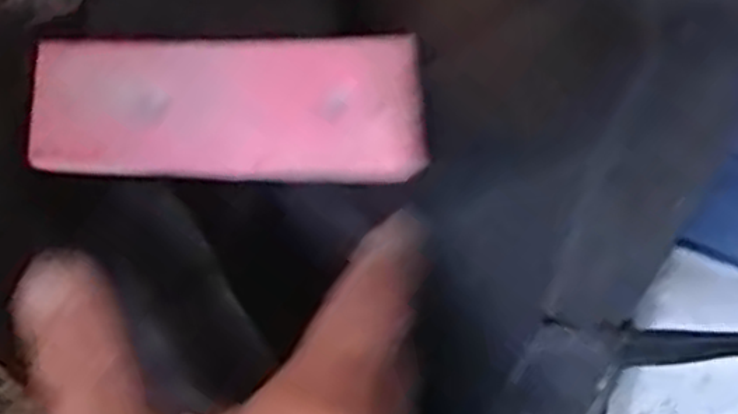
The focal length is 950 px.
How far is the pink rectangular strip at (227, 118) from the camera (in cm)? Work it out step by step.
Endpoints: (30, 108), (421, 108)
Physical size ≈ 14.2 cm
Size in the image = 421 - 30 = 391 px
Depth = focal length · physical size / size in the image = 950 · 14.2 / 391 = 34.5 cm
